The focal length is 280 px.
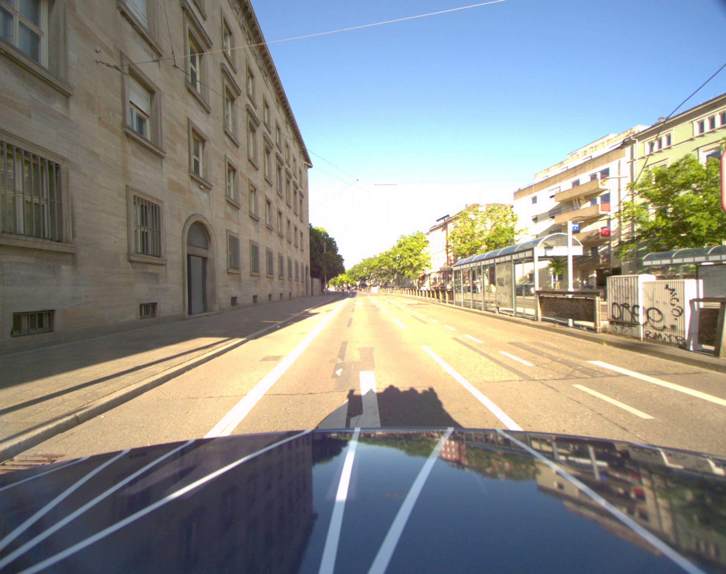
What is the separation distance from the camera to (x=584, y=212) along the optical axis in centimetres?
3202

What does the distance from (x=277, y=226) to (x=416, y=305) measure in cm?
1436

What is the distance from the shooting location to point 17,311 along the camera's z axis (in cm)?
584

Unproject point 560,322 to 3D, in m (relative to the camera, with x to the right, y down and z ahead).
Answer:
(6.00, 1.07, 8.52)

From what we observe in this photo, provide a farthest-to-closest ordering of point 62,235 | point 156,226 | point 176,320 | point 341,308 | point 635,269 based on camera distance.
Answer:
1. point 635,269
2. point 341,308
3. point 176,320
4. point 156,226
5. point 62,235

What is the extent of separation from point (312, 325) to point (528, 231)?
4069cm

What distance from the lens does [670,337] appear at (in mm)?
5559

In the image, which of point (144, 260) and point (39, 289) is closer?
point (39, 289)

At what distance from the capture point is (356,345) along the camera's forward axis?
774 cm

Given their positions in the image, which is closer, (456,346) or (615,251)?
(456,346)

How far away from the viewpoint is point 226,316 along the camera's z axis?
14.3 metres

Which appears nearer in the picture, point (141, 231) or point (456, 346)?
point (456, 346)

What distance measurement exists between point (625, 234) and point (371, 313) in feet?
101

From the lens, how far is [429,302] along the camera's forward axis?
22.5 metres

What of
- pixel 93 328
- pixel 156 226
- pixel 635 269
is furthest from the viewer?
pixel 635 269

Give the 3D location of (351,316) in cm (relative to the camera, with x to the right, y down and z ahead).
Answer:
(-68, 163, 1505)

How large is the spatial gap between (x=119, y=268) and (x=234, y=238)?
27.0ft

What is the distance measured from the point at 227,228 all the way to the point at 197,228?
2.56 meters

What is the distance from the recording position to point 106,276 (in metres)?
7.98

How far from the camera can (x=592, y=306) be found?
7310 mm

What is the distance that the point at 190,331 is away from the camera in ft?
31.7

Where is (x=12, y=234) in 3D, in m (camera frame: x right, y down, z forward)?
(-7.85, -1.16, 6.01)

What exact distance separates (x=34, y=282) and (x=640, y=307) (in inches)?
535
